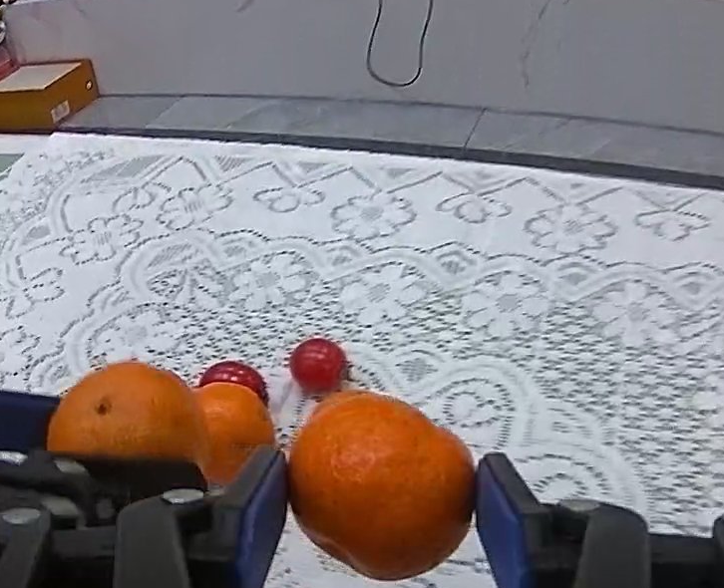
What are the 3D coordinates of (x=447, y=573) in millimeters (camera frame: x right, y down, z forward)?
(35, 117, 297)

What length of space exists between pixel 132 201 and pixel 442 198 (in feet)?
0.81

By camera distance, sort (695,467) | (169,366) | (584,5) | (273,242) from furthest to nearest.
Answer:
1. (584,5)
2. (273,242)
3. (169,366)
4. (695,467)

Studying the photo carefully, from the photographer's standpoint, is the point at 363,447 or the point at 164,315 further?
the point at 164,315

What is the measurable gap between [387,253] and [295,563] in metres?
0.24

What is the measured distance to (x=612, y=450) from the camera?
13.34 inches

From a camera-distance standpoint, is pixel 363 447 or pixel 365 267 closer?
pixel 363 447

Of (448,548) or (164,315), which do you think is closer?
(448,548)

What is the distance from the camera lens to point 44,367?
0.43m

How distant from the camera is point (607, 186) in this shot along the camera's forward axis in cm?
53.0

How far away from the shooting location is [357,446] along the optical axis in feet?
0.46

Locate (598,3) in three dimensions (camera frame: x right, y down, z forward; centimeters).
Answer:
(47.8, -59.2, 138.9)

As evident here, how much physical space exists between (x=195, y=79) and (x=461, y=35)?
70.0 cm

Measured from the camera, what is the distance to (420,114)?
1.63 meters

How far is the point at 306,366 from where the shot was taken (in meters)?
0.38

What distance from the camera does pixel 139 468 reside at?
6.94 inches

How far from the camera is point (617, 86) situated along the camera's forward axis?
1473mm

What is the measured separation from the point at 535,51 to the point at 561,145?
214 millimetres

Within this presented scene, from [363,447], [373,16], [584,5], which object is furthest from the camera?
[373,16]

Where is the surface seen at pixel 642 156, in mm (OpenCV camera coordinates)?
(561, -275, 1412)

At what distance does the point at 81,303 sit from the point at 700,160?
1278mm

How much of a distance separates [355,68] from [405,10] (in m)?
0.19

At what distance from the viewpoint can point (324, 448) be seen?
0.471 ft
